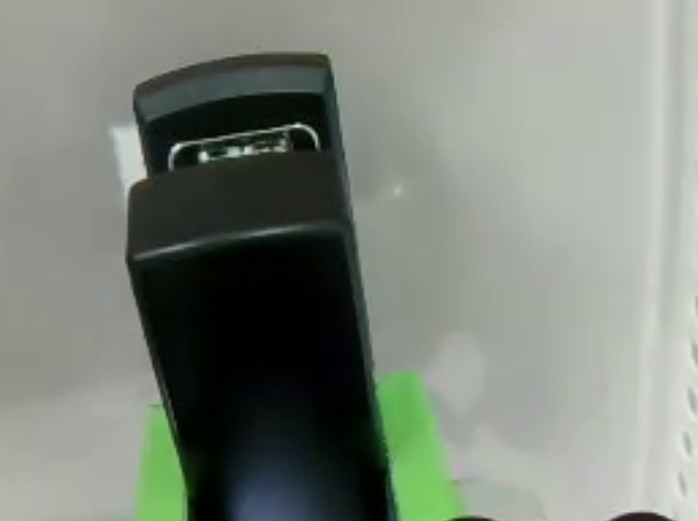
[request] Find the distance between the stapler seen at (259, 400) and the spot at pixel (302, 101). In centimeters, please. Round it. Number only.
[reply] 5
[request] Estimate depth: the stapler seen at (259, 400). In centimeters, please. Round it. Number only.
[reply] 12
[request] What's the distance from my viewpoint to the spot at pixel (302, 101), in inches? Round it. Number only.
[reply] 6
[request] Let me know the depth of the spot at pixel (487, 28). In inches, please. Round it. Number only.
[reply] 7
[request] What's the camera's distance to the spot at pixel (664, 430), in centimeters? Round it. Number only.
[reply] 23
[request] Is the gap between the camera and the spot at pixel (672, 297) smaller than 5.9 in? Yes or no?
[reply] No
